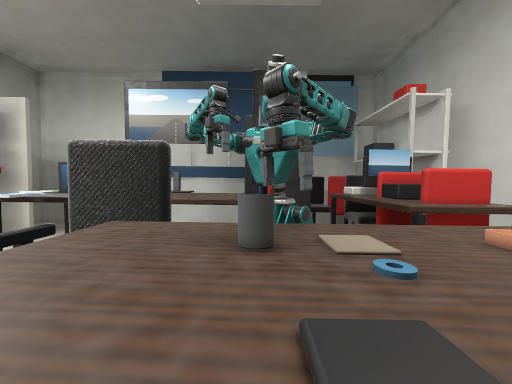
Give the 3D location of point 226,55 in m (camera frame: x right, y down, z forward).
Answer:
(-0.495, -2.290, 3.652)

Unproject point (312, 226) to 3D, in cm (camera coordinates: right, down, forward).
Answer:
(18.0, 11.0, 69.2)

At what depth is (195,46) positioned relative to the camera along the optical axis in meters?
3.419

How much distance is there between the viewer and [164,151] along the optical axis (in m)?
1.002

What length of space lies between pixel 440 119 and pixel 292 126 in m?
2.696

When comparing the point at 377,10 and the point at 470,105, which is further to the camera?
the point at 377,10

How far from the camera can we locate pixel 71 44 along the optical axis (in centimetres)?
340.9

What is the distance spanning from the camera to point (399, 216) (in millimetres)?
1848

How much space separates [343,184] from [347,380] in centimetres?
339.9

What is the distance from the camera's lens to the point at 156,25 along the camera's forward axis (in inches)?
116.81

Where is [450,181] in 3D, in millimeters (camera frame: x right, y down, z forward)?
(1193, -64, 1335)

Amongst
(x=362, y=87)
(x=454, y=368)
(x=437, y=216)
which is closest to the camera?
(x=454, y=368)

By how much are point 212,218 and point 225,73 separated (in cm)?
283.8

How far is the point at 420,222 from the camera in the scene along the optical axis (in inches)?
45.32

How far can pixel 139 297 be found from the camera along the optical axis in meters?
0.259

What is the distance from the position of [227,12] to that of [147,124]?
1.728 metres

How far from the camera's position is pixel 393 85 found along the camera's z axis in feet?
12.109

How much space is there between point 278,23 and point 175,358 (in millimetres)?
3636

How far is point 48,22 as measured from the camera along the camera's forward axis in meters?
2.937

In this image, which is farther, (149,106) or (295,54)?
(295,54)

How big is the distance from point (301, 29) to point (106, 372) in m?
3.783

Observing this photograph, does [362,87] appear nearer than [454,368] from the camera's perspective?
No

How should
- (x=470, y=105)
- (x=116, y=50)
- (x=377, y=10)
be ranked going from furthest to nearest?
(x=116, y=50), (x=377, y=10), (x=470, y=105)
